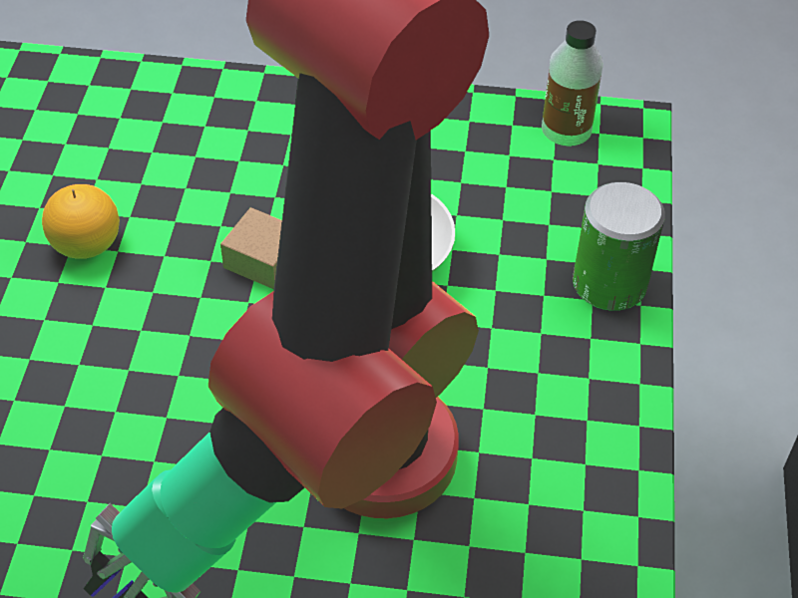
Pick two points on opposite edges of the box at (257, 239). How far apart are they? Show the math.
Physical span ~ 6.4 cm
Edge pixels: (243, 275), (268, 215)
Apparent span = sqrt((268 - 243)**2 + (275 - 215)**2) = 65 px
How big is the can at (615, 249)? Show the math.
Physical span ~ 12.6 cm
Edge pixels: (601, 308), (631, 183)
Apparent span = sqrt((631 - 601)**2 + (308 - 183)**2) = 129 px
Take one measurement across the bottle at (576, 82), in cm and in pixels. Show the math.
Physical span ~ 5.3 cm
Edge pixels: (548, 79), (598, 86)
Apparent span = sqrt((598 - 548)**2 + (86 - 79)**2) = 50 px
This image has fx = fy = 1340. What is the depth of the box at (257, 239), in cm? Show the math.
Distance = focal length * physical span / apparent span = 1340 * 6.4 / 65 = 131.9 cm
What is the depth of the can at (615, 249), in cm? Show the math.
Distance = focal length * physical span / apparent span = 1340 * 12.6 / 129 = 130.9 cm
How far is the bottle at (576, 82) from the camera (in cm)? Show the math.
Distance = focal length * physical span / apparent span = 1340 * 5.3 / 50 = 142.0 cm
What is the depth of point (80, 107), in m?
1.475
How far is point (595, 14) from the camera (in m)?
2.717
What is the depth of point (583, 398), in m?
1.235
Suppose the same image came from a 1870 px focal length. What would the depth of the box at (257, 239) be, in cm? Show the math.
Distance = focal length * physical span / apparent span = 1870 * 6.4 / 65 = 184.1 cm
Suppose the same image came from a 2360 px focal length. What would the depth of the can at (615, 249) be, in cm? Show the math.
Distance = focal length * physical span / apparent span = 2360 * 12.6 / 129 = 230.5 cm
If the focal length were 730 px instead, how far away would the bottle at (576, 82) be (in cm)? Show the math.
Distance = focal length * physical span / apparent span = 730 * 5.3 / 50 = 77.4 cm
